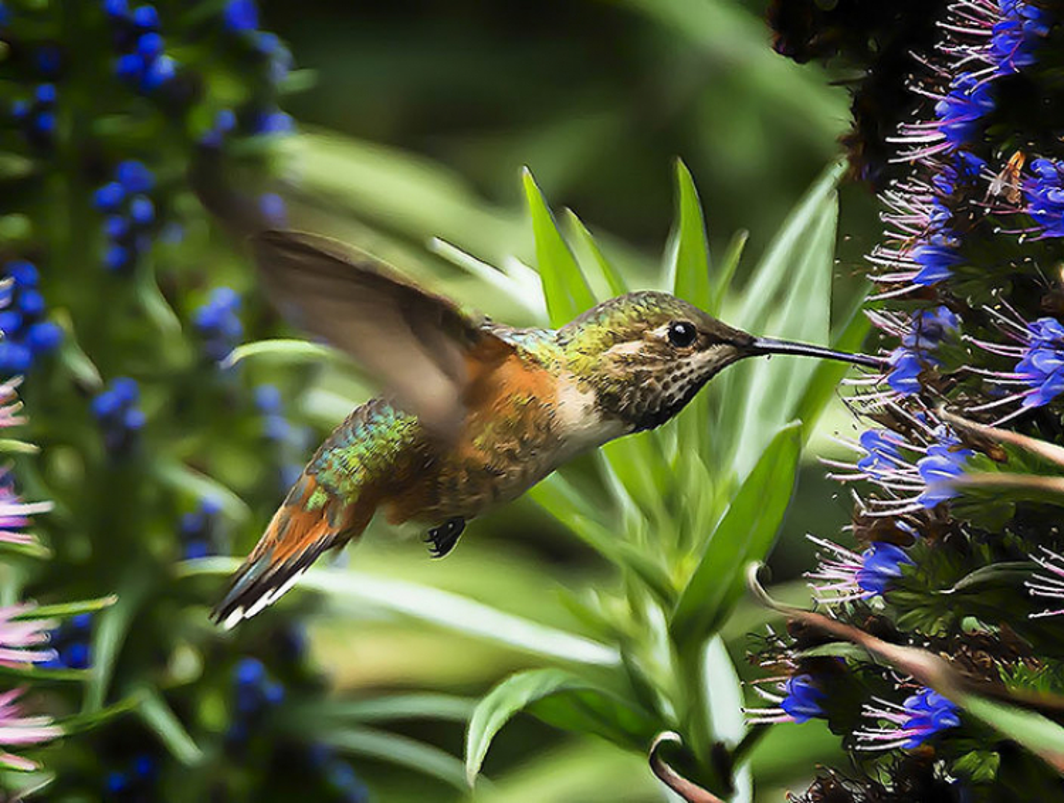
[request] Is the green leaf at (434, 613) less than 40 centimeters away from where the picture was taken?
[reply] yes
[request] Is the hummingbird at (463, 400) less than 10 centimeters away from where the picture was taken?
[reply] no
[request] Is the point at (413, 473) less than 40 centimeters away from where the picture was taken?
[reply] yes
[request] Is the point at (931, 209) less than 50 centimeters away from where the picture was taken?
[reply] yes
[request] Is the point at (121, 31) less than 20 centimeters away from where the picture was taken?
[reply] no
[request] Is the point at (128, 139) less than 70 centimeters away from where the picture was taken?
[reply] yes
